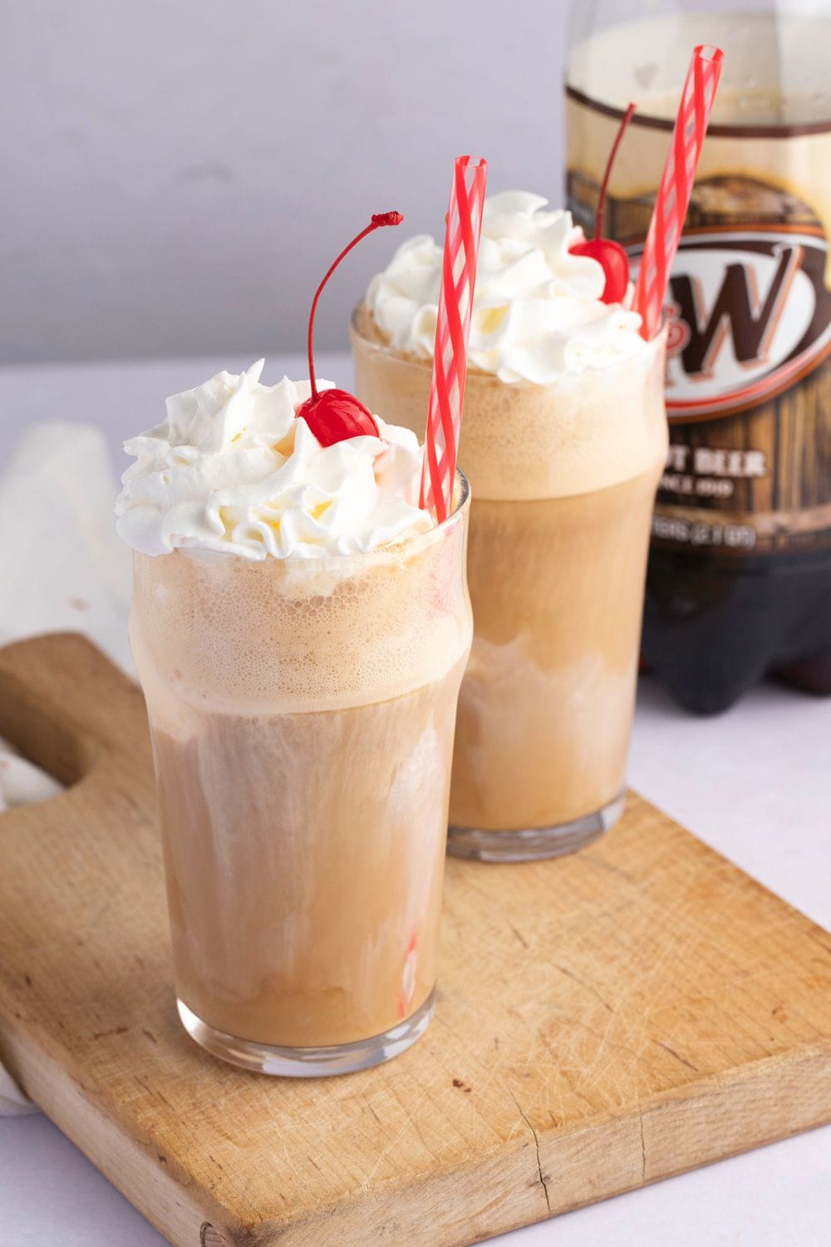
- Measure the width of the red striped straw at [452, 336] from the image. Answer in a sentence.
- I'd say 0.8 cm.
- what depth is the root beer float at [298, 717] at
Tell me briefly.
- About 69.8 cm from the camera.
- Which is of larger size, the root beer float at [298, 717] or the whipped cream swirl at [266, 476]? Answer in a sentence.
- It's the root beer float.
- How wide is the root beer float at [298, 717] from the gripper's point of view? Tell me briefly.
- Something like 7.9 cm.
- The maraschino cherry at [336, 401] width? Tell me briefly.
- 2.0 cm or so.
